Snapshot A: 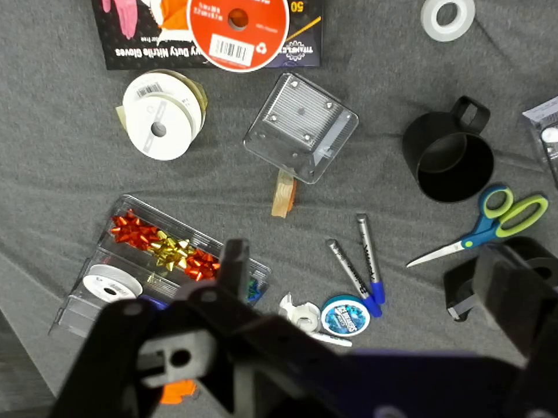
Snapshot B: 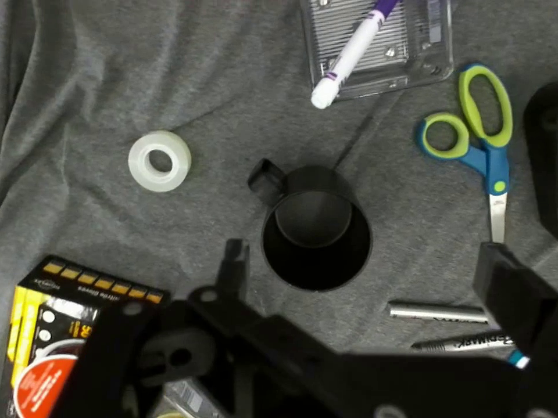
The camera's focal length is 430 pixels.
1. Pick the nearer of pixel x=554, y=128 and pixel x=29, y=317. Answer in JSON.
{"answer": "pixel x=554, y=128"}
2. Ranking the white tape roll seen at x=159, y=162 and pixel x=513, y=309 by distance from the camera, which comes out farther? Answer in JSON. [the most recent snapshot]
{"answer": "white tape roll seen at x=159, y=162"}
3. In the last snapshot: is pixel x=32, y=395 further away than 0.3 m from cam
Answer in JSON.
{"answer": true}
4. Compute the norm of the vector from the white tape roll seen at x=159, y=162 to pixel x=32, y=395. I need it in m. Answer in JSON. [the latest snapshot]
{"answer_m": 0.238}
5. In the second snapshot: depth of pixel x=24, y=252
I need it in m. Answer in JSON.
{"answer_m": 0.437}
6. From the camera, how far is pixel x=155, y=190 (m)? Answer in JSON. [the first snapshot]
{"answer_m": 0.629}
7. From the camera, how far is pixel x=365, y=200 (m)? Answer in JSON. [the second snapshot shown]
{"answer_m": 0.420}
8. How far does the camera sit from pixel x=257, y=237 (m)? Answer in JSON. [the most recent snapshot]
{"answer_m": 0.433}
